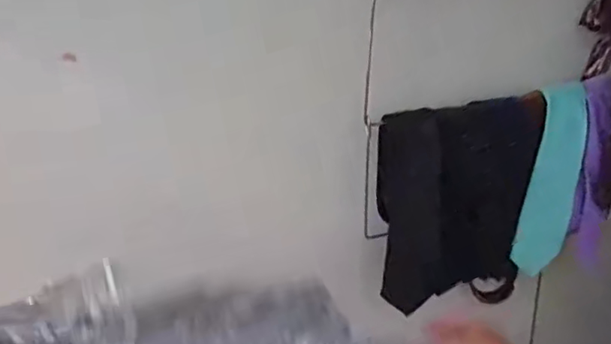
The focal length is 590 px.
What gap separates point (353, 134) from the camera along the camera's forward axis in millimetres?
671

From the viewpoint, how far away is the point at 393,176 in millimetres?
742

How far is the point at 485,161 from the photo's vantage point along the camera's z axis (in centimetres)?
76.1

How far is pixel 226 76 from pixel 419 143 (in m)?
0.267

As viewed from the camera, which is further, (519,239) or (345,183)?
(519,239)

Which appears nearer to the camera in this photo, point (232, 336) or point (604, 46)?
point (232, 336)

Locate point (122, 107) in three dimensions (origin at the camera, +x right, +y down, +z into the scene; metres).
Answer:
(-0.178, -0.062, 0.573)

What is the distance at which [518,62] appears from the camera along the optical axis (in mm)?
761

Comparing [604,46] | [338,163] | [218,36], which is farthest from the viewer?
[604,46]

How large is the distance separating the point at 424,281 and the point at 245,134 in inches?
13.64

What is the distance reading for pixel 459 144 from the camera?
0.751 metres

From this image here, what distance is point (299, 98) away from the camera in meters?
0.631

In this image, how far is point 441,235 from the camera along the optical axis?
792 mm

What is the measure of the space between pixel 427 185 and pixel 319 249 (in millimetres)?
170

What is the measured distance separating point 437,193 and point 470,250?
10.2cm

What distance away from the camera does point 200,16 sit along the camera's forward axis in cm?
58.2

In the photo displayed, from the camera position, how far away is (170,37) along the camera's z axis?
57.8cm

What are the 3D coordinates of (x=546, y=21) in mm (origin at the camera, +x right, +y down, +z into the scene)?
(303, -189, 741)

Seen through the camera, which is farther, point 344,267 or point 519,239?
point 519,239

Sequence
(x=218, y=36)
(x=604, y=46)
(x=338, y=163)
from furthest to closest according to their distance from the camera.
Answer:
(x=604, y=46), (x=338, y=163), (x=218, y=36)

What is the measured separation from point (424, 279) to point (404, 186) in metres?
0.141

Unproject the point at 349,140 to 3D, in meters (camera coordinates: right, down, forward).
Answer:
(0.050, -0.036, 0.672)

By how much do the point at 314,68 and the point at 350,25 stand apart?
2.27 inches
